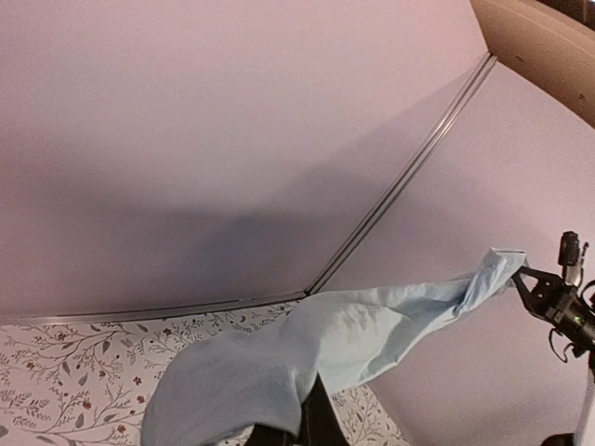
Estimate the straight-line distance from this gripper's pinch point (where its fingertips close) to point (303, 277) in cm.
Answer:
88.9

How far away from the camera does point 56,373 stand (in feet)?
1.351

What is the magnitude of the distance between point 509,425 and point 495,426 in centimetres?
4.0

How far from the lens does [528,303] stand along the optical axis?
369 mm

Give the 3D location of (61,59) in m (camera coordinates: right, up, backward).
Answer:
(-0.260, 0.179, -0.257)

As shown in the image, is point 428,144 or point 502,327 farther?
point 428,144

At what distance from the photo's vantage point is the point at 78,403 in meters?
0.399

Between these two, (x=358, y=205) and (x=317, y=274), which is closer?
(x=358, y=205)

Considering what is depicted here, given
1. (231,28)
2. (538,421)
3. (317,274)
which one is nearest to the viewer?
(231,28)

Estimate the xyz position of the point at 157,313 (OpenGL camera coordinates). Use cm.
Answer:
(-31.4, -21.7, -65.9)

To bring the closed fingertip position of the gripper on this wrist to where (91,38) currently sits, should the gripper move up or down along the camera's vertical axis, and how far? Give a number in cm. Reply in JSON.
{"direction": "up", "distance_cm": 25.2}

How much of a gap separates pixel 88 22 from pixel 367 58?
0.436 m

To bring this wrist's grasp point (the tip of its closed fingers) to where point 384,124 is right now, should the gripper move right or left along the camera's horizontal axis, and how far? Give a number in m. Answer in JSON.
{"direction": "right", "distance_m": 0.196}

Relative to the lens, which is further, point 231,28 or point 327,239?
point 327,239

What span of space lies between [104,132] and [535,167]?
881 millimetres

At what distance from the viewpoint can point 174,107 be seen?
0.387 m

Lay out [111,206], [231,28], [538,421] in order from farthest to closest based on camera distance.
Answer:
[538,421]
[111,206]
[231,28]

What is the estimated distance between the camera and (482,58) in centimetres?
67.4

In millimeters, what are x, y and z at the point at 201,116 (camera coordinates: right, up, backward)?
(-133, 145, -422)

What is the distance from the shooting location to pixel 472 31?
0.579 metres

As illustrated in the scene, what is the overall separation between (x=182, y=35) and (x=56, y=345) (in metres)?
0.575

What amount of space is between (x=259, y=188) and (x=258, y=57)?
25.4 cm

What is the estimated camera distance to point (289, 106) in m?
0.494

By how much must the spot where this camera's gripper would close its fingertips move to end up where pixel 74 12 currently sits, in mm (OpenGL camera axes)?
(-234, 271, -137)

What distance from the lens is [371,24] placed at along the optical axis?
1.469ft

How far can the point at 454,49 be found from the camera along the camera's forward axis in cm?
59.4

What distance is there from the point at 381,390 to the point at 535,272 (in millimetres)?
633
